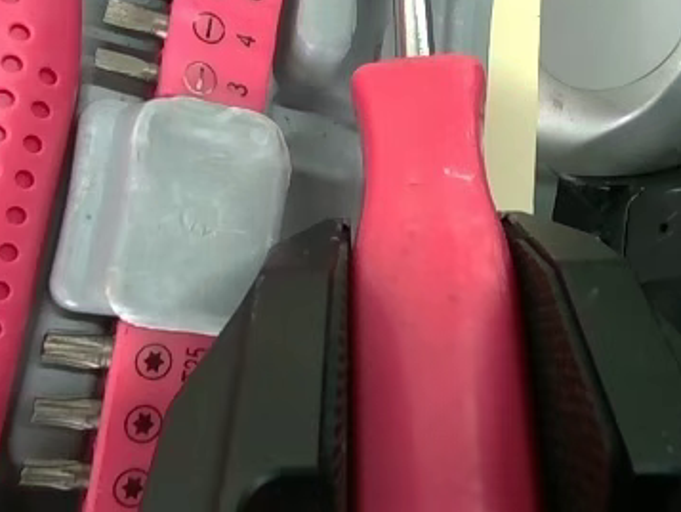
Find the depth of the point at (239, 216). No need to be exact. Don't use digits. Four inches
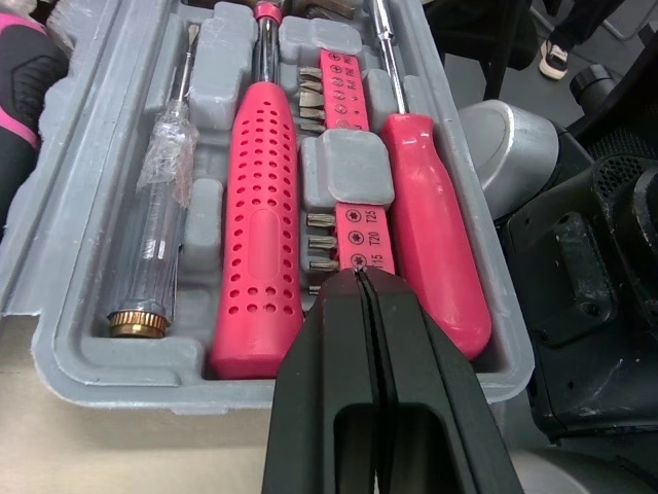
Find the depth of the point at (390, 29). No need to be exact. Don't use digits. Seven inches
